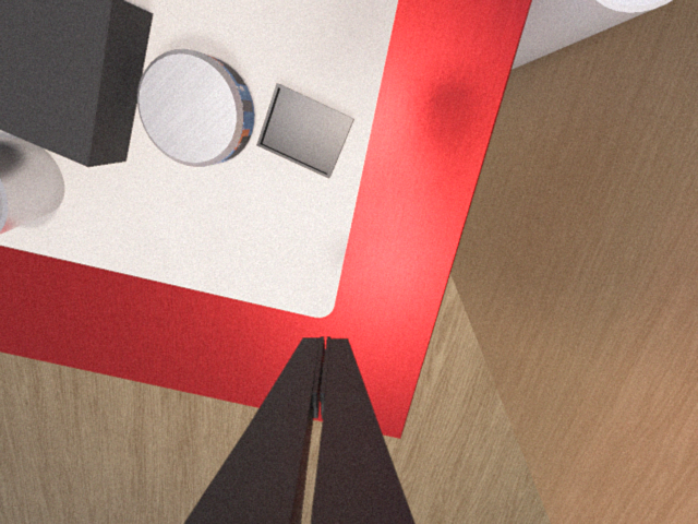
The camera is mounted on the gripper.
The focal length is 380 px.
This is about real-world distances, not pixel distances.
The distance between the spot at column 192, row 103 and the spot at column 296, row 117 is 8 cm.
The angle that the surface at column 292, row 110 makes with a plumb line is 90 degrees.
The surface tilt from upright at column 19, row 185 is 6 degrees.
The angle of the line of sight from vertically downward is 21 degrees.
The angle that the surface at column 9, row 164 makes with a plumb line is 6 degrees.
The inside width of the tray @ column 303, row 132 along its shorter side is 5 cm.
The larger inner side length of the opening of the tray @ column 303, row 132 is 6 cm.
